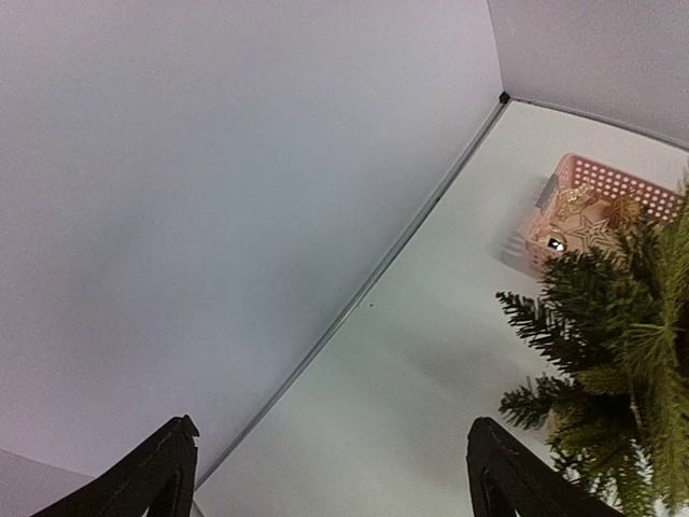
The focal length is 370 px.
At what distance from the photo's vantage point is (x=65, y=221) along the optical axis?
0.963ft

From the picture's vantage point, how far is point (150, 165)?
339mm

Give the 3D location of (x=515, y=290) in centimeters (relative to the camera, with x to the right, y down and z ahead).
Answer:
(28.6, 6.0, 53.1)

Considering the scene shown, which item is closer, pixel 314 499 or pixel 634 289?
pixel 634 289

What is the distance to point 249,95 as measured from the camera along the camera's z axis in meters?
0.385

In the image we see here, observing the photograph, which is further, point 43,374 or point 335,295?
point 335,295

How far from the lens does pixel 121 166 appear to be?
31.8cm

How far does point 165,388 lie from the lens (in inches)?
17.55

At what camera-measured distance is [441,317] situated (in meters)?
0.559

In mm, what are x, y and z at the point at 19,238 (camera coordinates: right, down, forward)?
(-304, -13, 264)

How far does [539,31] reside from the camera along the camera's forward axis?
608 mm

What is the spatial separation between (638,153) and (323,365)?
2.469 ft

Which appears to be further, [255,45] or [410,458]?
[410,458]

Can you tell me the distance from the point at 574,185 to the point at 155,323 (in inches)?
27.90

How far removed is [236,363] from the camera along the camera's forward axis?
20.67 inches

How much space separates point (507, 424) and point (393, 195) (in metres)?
0.421

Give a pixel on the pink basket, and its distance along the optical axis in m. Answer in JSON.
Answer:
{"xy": [614, 178], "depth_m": 0.484}

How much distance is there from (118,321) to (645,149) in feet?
3.142
